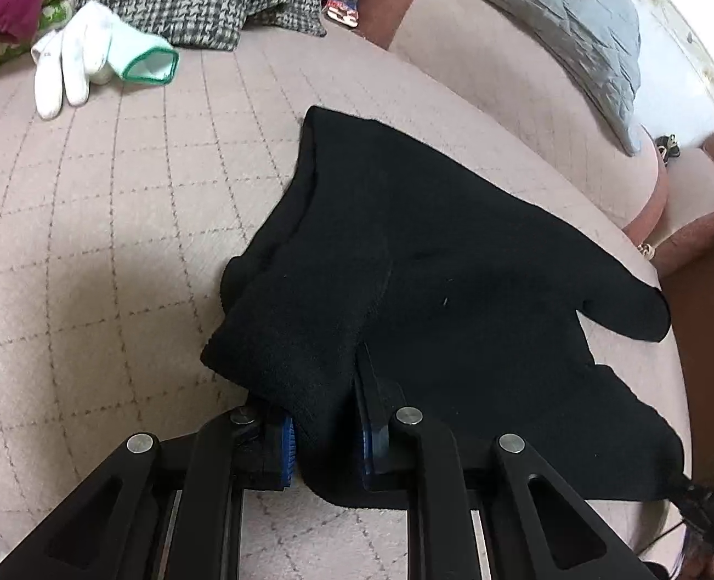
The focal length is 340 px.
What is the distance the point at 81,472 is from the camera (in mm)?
77

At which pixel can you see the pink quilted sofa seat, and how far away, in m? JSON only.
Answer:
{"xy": [108, 243], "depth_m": 0.123}

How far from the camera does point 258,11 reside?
269 mm

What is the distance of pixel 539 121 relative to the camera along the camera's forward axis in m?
0.498

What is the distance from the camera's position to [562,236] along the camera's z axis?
29.4cm

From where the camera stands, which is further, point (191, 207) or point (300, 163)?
point (300, 163)

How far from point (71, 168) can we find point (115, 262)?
2.96 inches

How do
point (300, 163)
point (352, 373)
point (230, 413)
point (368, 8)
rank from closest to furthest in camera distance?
point (230, 413), point (352, 373), point (300, 163), point (368, 8)

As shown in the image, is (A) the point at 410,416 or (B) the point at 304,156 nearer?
(A) the point at 410,416

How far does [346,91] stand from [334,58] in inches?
3.55

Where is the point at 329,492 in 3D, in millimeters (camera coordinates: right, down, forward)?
(-8, 68, 98)

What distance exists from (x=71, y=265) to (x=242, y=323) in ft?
0.296

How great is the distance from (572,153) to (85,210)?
0.709 meters

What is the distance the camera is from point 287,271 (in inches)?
5.23

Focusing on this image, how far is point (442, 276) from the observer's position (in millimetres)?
185

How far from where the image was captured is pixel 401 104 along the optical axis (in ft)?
1.095

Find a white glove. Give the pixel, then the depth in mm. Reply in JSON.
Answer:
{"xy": [91, 51], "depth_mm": 126}

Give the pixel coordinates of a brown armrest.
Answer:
(711,221)

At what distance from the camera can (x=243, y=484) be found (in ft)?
0.213

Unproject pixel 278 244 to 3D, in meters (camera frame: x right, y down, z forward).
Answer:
(-0.037, -0.022, 0.157)
